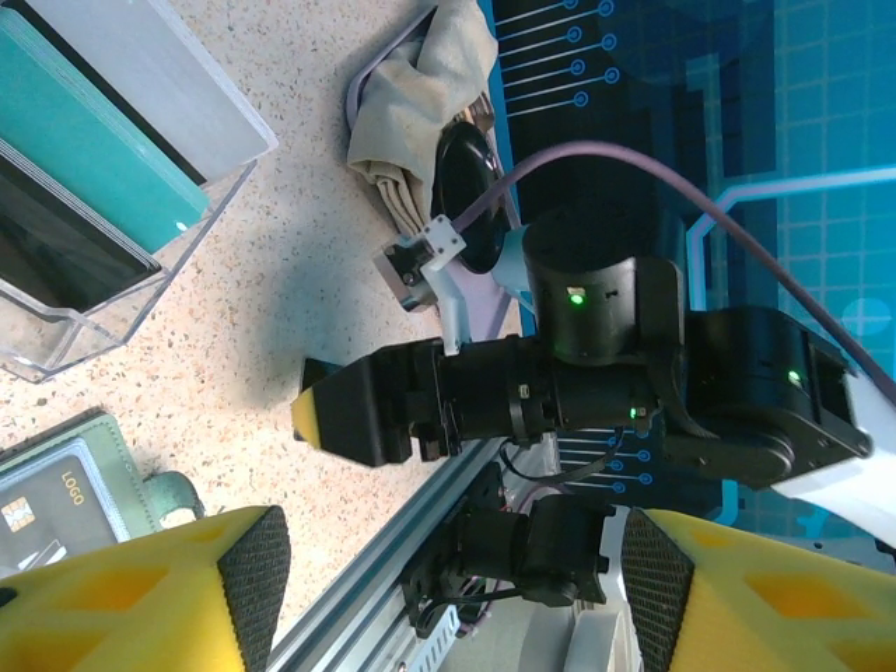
Q: Give me the position of the logo, taking the gripper's closed fingertip point as the reference, in cm along the camera axes (x right, y down, z forward).
A: [-15.8, 3.0, 13.3]
